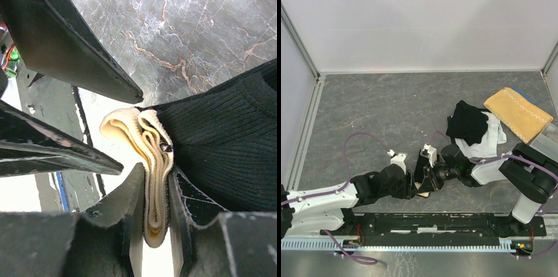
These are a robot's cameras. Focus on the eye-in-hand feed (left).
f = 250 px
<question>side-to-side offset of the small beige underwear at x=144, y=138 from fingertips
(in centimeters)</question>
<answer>left by 0.6</answer>
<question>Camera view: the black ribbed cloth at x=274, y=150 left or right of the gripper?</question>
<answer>right</answer>
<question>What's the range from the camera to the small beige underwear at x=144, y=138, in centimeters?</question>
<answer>12.7</answer>
